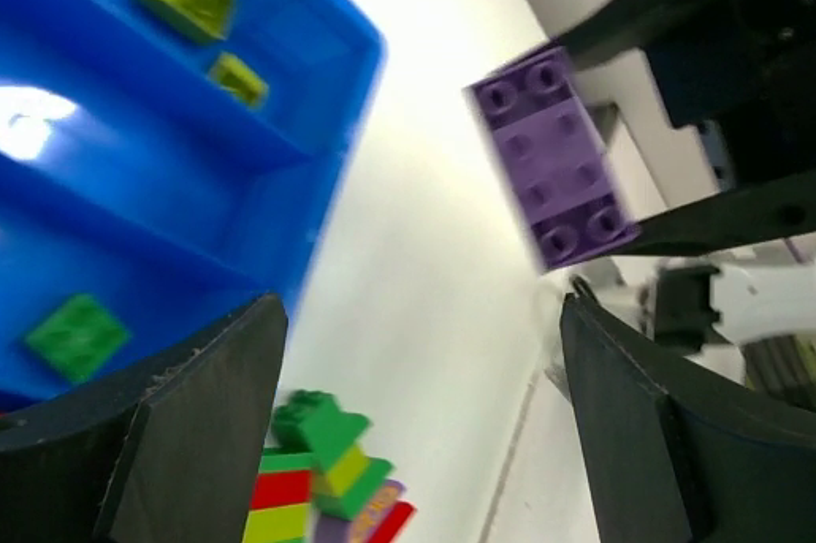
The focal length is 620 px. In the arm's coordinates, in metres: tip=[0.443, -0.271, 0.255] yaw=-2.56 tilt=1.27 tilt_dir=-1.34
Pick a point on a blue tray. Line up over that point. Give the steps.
Blue tray: pixel (102, 173)
Spot straight below the gripper: (89, 348)
Offset right in the image ≈ 0.001 m
Offset up in the image ≈ 0.092 m
Image right, in the arm's axes = (cos(yaw), sin(yaw)) = (cos(-2.56), sin(-2.56)) = (-0.836, -0.549)
Image up, in the arm's axes = (-sin(yaw), cos(yaw)) = (0.549, -0.836)
Move = offset right × image right + offset up × image up = 0.001 × (-0.836, -0.549) + 0.092 × (0.549, -0.836) = (0.050, -0.077) m
Goal = tip + move = (0.443, -0.271) + (0.050, -0.077) = (0.493, -0.348) m
Distance to move = √(0.050² + (-0.077)²) = 0.092 m
Lined up before the move (within 0.02 m)? 0.092 ≥ 0.02, so no
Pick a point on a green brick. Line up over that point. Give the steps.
Green brick: pixel (344, 507)
Spot straight below the gripper: (89, 348)
Offset right in the image ≈ 0.161 m
Offset up in the image ≈ -0.092 m
Image right, in the arm's axes = (cos(yaw), sin(yaw)) = (cos(-2.56), sin(-2.56)) = (-0.836, -0.549)
Image up, in the arm's axes = (-sin(yaw), cos(yaw)) = (0.549, -0.836)
Move = offset right × image right + offset up × image up = 0.161 × (-0.836, -0.549) + (-0.092) × (0.549, -0.836) = (-0.185, -0.011) m
Goal = tip + move = (0.443, -0.271) + (-0.185, -0.011) = (0.258, -0.282) m
Distance to move = √((-0.185)² + (-0.011)²) = 0.185 m
Lined up before the move (within 0.02 m)? 0.185 ≥ 0.02, so no
